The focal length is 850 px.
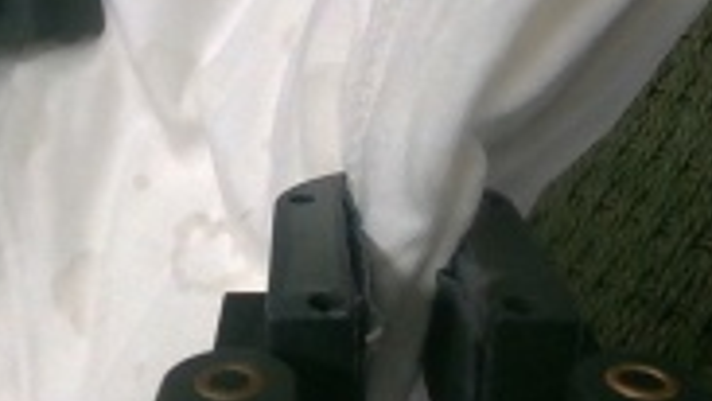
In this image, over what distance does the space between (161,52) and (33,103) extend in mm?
26

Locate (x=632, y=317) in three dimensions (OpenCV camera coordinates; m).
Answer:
(0.088, 0.038, 0.278)

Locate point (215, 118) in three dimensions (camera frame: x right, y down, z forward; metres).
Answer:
(-0.024, -0.014, 0.145)

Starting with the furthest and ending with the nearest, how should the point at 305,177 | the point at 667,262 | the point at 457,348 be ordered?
1. the point at 667,262
2. the point at 305,177
3. the point at 457,348

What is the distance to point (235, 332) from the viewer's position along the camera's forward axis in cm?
8.3

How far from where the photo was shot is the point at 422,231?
89 mm

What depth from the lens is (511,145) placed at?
10.0 cm

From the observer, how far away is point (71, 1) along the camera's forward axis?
0.147 metres

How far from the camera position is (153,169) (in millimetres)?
154

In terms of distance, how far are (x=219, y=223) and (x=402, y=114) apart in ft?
0.201

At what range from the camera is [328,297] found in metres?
0.078

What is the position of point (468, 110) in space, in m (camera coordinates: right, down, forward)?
(0.011, -0.009, 0.085)

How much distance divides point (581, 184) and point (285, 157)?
218 mm

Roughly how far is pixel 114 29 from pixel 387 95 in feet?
0.257

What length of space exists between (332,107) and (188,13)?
5.2cm

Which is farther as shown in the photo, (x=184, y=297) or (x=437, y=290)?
(x=184, y=297)

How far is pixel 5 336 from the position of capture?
161mm

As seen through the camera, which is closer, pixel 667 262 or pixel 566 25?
pixel 566 25

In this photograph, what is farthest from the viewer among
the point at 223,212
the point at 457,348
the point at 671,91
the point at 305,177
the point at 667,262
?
the point at 671,91

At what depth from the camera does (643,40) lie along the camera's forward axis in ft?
0.343

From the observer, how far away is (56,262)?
0.514 ft

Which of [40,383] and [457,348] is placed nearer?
[457,348]

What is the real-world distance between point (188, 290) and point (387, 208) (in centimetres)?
6.3
